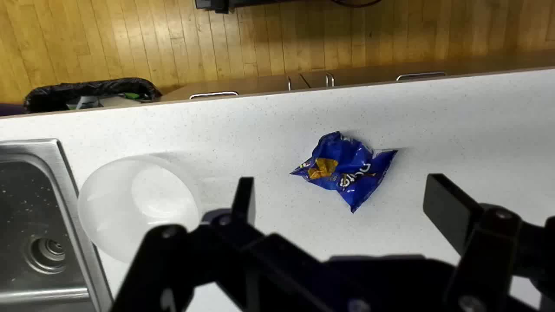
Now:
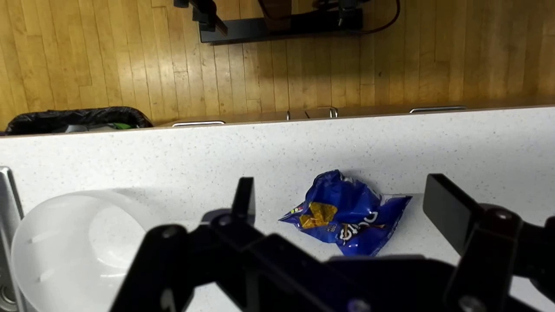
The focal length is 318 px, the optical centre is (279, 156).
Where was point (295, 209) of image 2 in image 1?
[303, 164]
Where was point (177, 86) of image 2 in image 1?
[175, 53]
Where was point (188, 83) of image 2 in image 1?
[185, 49]
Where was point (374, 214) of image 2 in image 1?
[368, 165]
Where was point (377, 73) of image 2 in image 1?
[367, 34]
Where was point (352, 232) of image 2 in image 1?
[350, 180]
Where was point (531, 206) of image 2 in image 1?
[493, 154]
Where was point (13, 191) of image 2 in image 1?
[63, 159]
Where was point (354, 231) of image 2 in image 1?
[352, 179]
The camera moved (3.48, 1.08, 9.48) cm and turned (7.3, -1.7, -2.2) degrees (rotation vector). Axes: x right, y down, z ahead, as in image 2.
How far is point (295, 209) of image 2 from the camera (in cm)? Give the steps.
Match in image 1: (303, 164)
Lens distortion: small
Without the rotation = (303, 164) rotated by (-7.3, 1.7, 2.2) degrees = (312, 206)
Parallax in x = 312 − 295 = 17 px
Pixels from centre = 312 − 279 = 33 px
Depth = (focal length × move right − pixels from centre × move ahead) / parallax = (318 × 3.48 − 33 × 9.48) / 17 = (1106.64 − 312.84) / 17 = 793.8 / 17 = 46.7 cm
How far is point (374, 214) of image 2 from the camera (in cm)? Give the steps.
Match in image 1: (368, 165)
Lens distortion: small
Without the rotation = (368, 165) rotated by (-7.3, 1.7, 2.2) degrees = (378, 210)
Parallax in x = 378 − 374 = 4 px, too small to triangulate
Depth ≈ 42.0 cm
